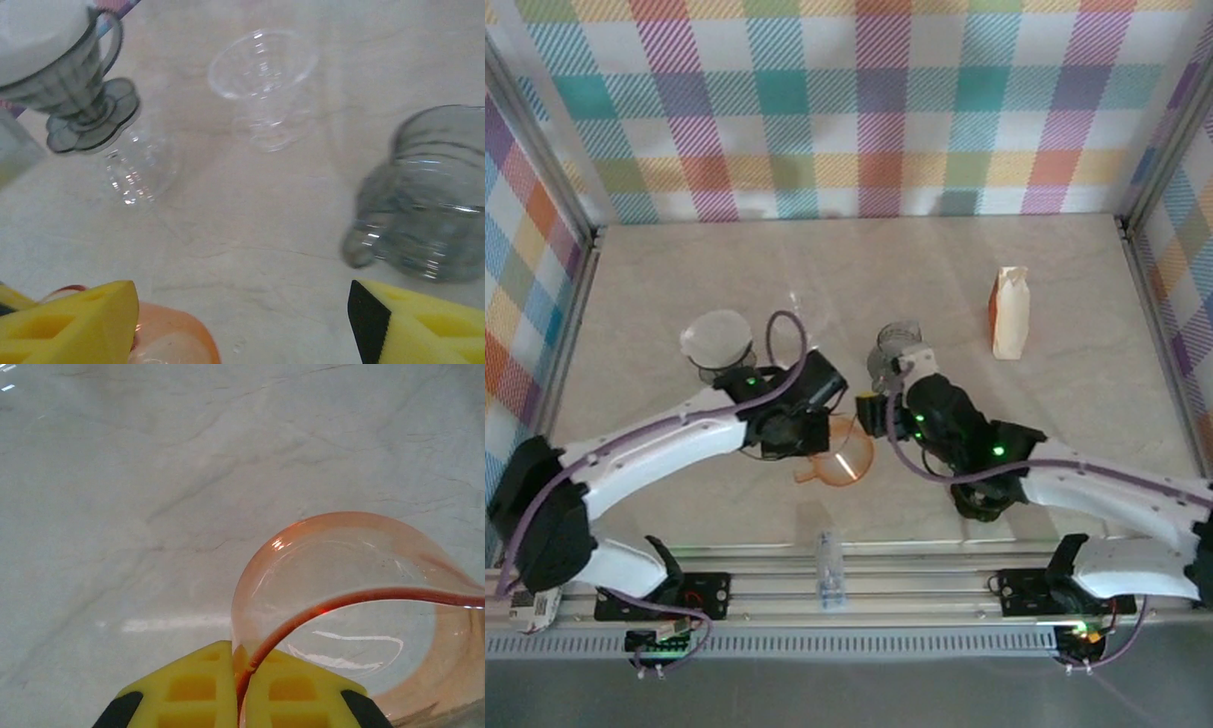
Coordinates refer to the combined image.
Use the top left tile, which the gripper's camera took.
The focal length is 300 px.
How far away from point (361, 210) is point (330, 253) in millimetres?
46

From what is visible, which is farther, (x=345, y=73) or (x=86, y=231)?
(x=345, y=73)

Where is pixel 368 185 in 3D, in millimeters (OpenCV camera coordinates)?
(105, 2, 240)

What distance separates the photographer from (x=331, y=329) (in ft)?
0.729

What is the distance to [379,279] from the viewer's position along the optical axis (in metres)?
0.232

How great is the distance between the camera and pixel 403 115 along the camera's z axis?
0.309 m

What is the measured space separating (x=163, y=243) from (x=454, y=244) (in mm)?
240

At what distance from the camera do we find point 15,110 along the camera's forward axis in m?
0.547

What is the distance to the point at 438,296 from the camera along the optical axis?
0.711 ft

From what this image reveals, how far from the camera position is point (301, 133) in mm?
331

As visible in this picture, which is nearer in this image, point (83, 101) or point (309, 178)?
point (83, 101)

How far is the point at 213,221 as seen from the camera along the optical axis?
0.298 meters

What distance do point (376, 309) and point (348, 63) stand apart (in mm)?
363

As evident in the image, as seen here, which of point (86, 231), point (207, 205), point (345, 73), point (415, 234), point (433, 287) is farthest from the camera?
point (345, 73)

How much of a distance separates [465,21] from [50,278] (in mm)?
562

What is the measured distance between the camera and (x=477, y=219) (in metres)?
0.163

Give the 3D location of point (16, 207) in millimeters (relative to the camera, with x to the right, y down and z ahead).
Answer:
(-288, 32, 383)
